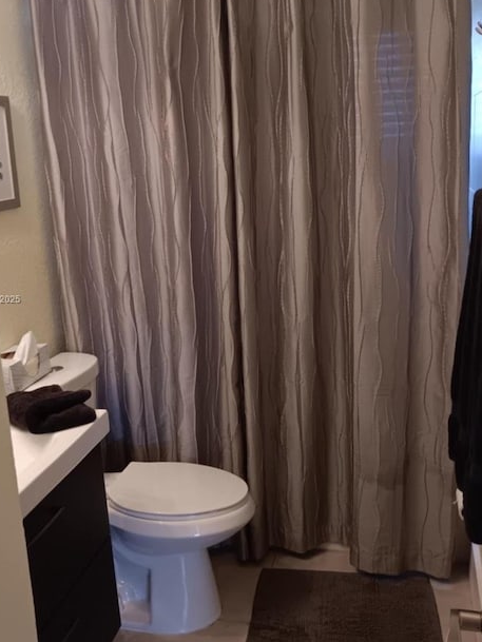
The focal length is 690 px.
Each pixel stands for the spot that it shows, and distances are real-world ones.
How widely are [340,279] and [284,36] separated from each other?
811 millimetres

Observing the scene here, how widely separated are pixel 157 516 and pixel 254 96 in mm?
1366

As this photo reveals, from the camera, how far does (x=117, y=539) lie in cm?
233

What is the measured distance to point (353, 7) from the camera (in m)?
2.07

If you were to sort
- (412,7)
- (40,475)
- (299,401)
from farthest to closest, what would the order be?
1. (299,401)
2. (412,7)
3. (40,475)

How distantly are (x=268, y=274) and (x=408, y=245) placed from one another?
1.57 feet

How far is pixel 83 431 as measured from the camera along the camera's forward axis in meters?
1.77

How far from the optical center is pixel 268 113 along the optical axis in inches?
88.4

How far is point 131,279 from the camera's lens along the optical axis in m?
2.41

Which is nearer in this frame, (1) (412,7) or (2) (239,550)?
(1) (412,7)

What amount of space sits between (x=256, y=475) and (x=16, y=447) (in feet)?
3.43

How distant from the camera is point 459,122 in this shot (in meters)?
2.09

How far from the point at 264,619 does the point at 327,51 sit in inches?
73.1

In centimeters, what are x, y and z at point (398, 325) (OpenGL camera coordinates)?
(51, -1, -226)

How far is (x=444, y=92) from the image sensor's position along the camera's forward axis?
2.08 metres

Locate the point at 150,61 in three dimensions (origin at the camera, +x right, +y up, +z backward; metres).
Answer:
(-0.29, 0.84, -2.22)

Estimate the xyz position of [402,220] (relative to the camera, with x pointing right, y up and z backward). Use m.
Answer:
(0.51, 0.32, -2.19)

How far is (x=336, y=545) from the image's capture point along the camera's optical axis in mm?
2676

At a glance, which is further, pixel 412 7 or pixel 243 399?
pixel 243 399

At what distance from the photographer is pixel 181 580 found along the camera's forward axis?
227cm

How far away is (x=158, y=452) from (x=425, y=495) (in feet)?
3.14

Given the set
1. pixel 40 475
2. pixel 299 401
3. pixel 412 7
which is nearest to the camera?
pixel 40 475

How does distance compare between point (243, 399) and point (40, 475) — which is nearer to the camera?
point (40, 475)
